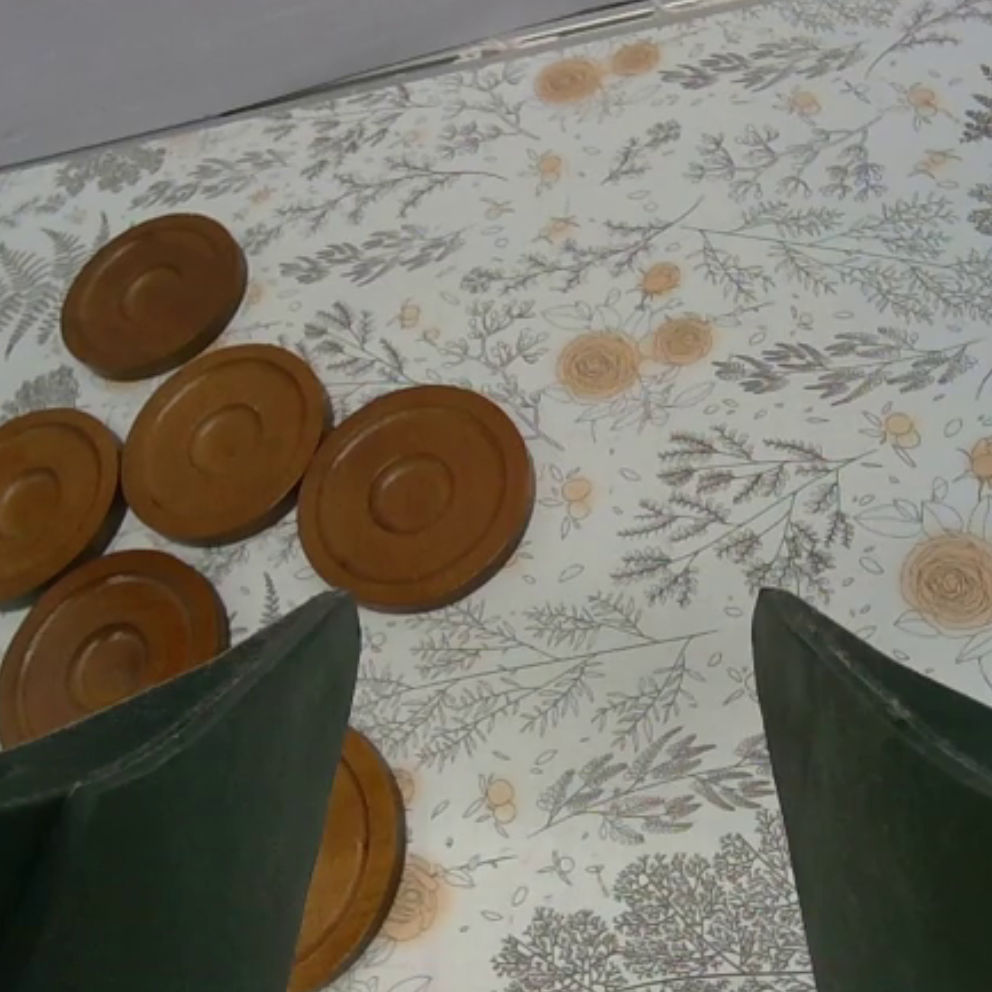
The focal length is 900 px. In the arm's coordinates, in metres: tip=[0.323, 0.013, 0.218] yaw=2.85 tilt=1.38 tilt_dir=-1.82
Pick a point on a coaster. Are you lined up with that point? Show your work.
Coaster: at (415, 502)
Going straight down, the gripper lands at: (685, 816)
Gap right in the image ~ -0.112 m
Gap up in the image ~ 0.136 m
Image right, in the arm's axes = (cos(yaw), sin(yaw)) = (cos(2.85), sin(2.85)) = (-0.958, 0.287)
Image up, in the arm's axes = (-sin(yaw), cos(yaw)) = (-0.287, -0.958)
Move = gap right * image right + gap up * image up = -0.112 * (-0.958, 0.287) + 0.136 * (-0.287, -0.958) = (0.068, -0.162) m
Target = tip + move = (0.323, 0.013) + (0.068, -0.162) = (0.391, -0.149) m
Distance to move = sqrt(0.068**2 + (-0.162)**2) = 0.176 m
Lined up (within 0.02 m)? 0.176 >= 0.02, so no
